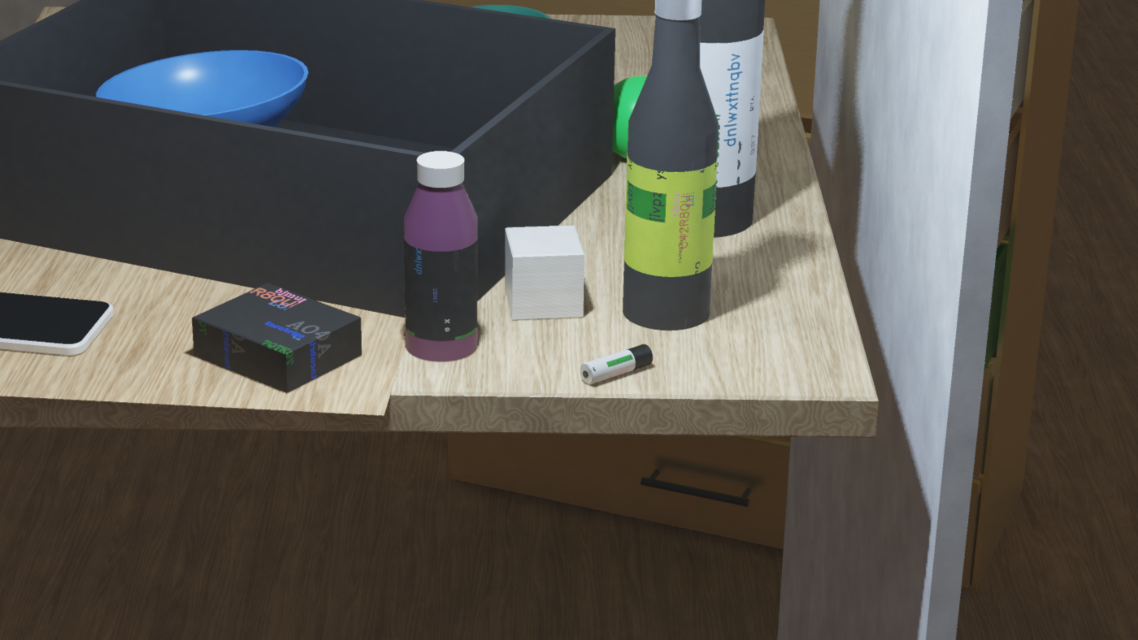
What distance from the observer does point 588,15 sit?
7.252 feet

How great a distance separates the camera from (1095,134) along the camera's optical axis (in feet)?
14.84

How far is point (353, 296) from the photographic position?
1.62m

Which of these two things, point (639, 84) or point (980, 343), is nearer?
point (980, 343)

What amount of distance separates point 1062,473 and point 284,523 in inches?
42.54

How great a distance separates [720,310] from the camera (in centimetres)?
163.3

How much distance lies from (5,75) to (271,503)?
1511 millimetres

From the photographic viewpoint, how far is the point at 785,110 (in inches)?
78.46

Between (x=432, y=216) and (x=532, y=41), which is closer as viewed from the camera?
(x=432, y=216)

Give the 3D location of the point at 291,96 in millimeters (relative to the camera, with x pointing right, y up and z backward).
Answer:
(-201, 162, -1721)

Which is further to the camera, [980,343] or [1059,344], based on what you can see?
[1059,344]

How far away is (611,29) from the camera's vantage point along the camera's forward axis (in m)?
1.80

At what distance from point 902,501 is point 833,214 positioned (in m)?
0.47

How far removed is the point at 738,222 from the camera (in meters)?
1.75

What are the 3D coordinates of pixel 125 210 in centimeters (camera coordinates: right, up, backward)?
(-31.1, 7.7, -166.6)

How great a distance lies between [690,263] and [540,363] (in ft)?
0.40

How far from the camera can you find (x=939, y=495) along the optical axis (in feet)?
5.05
